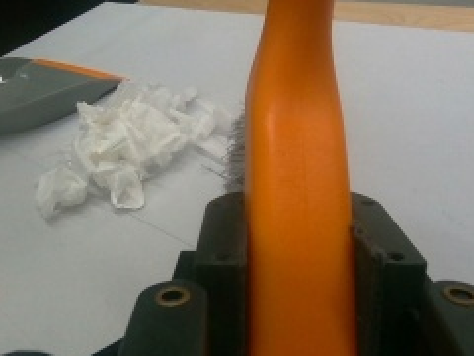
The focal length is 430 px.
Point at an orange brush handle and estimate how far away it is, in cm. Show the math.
Location: (303, 345)
Opposite edges: (247, 203), (348, 203)
Span in the image = 348 - 247 = 101 px
Real span: about 2.1 cm
Depth = focal length * real span / span in the image = 430 * 2.1 / 101 = 8.9 cm
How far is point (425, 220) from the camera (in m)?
0.233
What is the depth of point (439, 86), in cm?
32.2
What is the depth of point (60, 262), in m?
0.264
